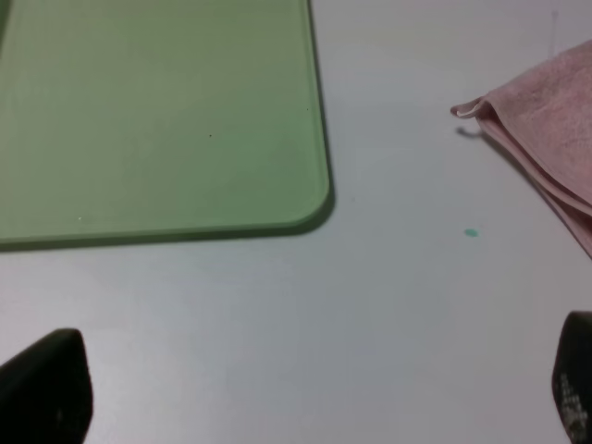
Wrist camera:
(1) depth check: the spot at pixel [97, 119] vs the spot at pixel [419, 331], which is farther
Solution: spot at pixel [97, 119]
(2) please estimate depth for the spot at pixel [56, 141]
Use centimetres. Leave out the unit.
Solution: 42.6
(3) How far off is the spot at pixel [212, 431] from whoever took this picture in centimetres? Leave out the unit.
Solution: 32.9
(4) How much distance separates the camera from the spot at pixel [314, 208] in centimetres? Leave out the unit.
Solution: 39.7
